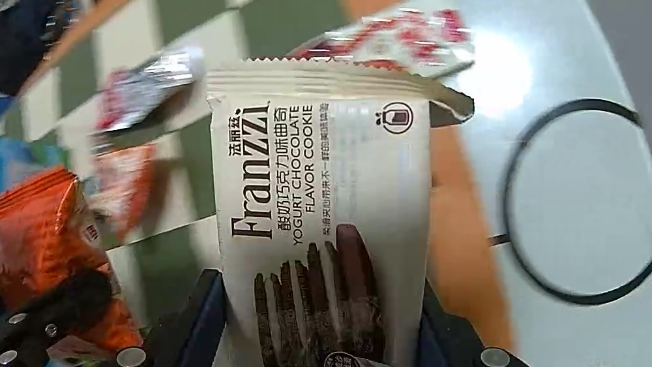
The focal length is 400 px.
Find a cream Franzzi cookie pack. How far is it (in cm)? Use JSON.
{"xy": [321, 228], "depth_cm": 9.4}
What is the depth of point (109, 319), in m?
0.176
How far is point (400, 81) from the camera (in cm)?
8.9
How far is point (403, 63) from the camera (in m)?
0.233
